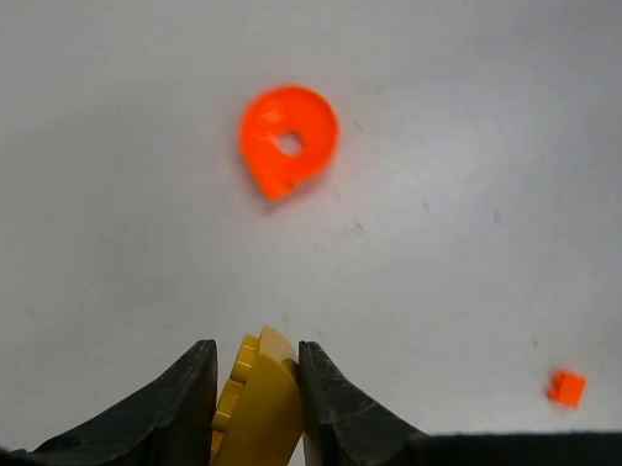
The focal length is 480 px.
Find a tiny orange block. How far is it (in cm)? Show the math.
Location: (565, 391)
Endpoints: (562, 403), (572, 373)
Apparent span = √((572 − 562)² + (403 − 373)²) = 32 px
Actual span ≈ 1.5 cm
Depth = focal length × actual span ÷ apparent span = 480 × 1.5 ÷ 32 = 22.5 cm
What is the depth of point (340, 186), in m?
0.245
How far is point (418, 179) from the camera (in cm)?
24.2
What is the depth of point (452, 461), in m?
0.033
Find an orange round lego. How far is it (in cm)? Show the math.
Location: (289, 114)
Endpoints: (245, 160), (333, 113)
Apparent span = √((333 − 245)² + (160 − 113)²) = 100 px
Actual span ≈ 4.7 cm
Depth = focal length × actual span ÷ apparent span = 480 × 4.7 ÷ 100 = 22.6 cm
